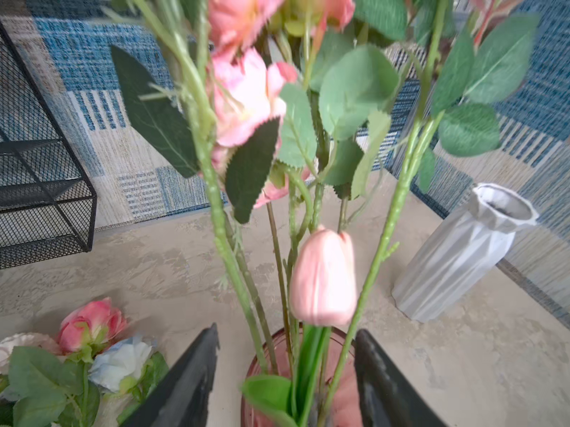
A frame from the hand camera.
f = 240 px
Nudging the vase located at column 471, row 241 sideways with fingers on its right side in the camera's view: away from the gripper or toward the gripper? toward the gripper
If the vase located at column 471, row 241 and the white rose located at column 120, row 362 traded places, would the white rose located at column 120, row 362 end up to the left or right of the vase located at column 471, row 241? right
Say the white rose located at column 120, row 362 is blown rightward. Does it drift toward the edge or the middle of the image? the middle
